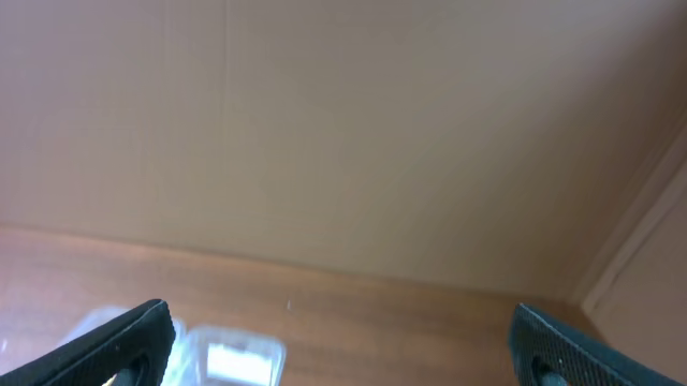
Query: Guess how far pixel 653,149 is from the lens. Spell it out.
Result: Fifty-six centimetres.
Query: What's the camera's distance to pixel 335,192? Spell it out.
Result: Sixty-four centimetres.
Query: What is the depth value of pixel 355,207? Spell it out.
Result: Sixty-six centimetres.
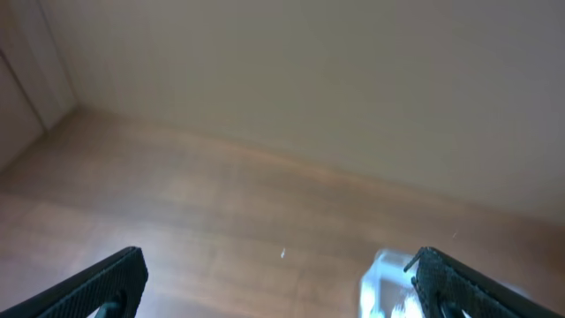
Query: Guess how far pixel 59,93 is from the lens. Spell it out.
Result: Sixty-eight centimetres.
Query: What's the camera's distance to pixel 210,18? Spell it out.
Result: Fifty-two centimetres.
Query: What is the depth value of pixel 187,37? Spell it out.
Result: Fifty-six centimetres.
